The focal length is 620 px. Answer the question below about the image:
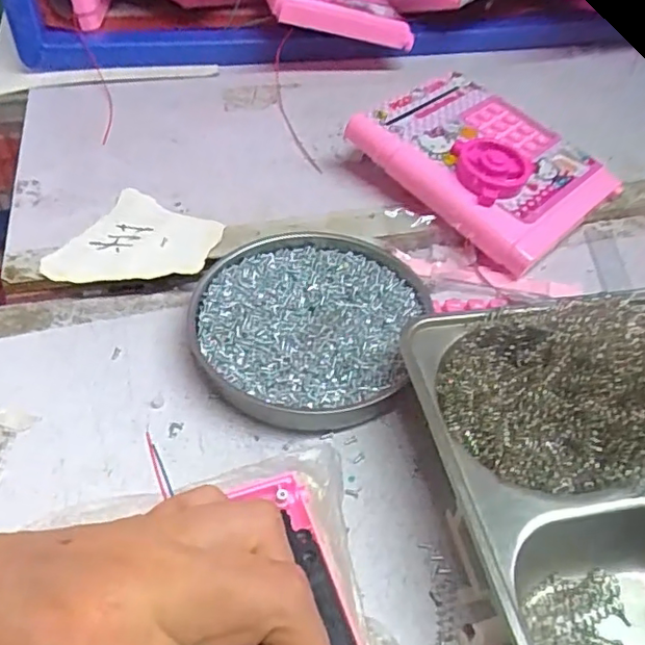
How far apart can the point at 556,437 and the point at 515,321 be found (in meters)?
0.07

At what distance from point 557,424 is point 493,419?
0.092 feet

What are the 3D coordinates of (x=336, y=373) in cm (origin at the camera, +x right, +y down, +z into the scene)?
(0.8, 2.8, 34.0)

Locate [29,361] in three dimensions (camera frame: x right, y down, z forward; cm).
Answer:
(-16.6, 2.2, 35.0)

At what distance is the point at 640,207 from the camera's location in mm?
464

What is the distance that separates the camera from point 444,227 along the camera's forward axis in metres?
0.42

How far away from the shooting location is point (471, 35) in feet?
2.11

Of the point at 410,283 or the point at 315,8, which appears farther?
the point at 315,8

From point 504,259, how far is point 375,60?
12.05 inches

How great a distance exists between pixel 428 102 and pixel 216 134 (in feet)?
0.56

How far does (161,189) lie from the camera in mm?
439

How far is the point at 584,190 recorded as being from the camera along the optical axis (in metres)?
0.43

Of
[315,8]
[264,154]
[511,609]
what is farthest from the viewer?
[315,8]

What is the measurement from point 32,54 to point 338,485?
1.621 feet

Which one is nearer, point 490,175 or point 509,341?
point 509,341

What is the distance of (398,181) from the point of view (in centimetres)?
43.0

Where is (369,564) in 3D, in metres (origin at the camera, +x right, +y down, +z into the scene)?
(0.021, 0.109, 0.279)

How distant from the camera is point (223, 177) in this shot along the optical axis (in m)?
0.46

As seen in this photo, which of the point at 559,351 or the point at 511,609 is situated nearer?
the point at 511,609

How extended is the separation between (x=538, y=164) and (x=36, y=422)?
14.19 inches

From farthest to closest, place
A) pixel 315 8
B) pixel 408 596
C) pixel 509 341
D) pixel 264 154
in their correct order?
pixel 315 8 → pixel 264 154 → pixel 509 341 → pixel 408 596

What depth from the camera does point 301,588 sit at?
16.8 cm

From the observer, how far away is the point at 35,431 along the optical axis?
1.039 ft
